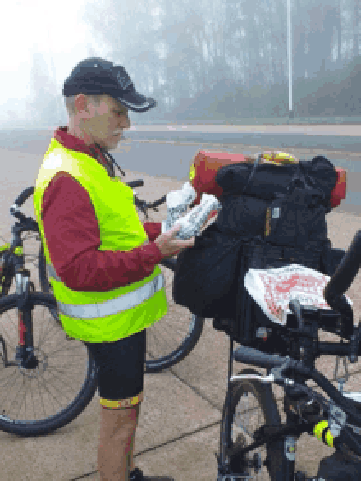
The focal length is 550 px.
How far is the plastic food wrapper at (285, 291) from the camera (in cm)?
175.6
